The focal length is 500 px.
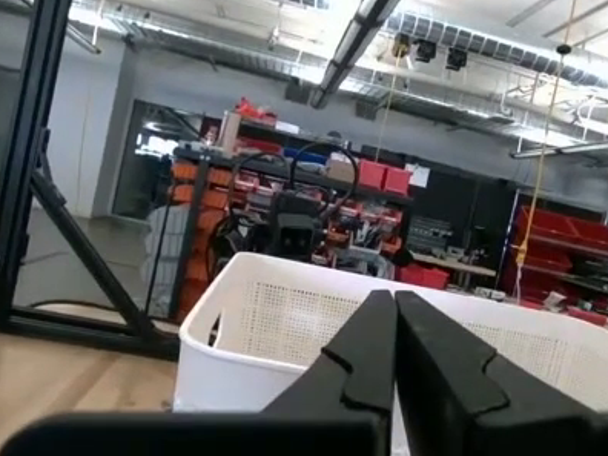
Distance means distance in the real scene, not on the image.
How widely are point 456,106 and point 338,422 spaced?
515.4 cm

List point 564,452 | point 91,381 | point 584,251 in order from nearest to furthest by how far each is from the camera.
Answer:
point 564,452 < point 91,381 < point 584,251

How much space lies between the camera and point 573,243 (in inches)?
161.50

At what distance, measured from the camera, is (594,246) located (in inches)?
161.89

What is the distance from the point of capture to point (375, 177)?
2.43 m

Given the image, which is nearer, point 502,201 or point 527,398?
point 527,398

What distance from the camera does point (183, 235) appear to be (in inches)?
104.32

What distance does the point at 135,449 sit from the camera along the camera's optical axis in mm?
36

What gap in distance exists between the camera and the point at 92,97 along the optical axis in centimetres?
516.7

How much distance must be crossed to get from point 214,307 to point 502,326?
29.6 cm

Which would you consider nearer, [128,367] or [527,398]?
[527,398]

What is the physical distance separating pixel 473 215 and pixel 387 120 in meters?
1.30

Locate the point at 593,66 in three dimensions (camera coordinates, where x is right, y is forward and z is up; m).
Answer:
(2.475, 4.040, 1.379)

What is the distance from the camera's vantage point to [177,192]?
2.71m

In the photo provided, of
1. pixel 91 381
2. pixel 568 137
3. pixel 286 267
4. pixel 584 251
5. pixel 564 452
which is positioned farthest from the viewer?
pixel 568 137

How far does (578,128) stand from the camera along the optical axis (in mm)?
4881

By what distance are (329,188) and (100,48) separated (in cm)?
389.9

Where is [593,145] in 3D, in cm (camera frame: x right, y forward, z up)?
(293.6, 480.3, 84.1)

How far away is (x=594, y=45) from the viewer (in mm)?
3997

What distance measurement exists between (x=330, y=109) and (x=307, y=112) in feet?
0.78

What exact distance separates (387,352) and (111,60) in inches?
226.13

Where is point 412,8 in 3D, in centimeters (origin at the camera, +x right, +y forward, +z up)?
(85.7, 384.0, 173.0)

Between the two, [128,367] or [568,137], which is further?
[568,137]
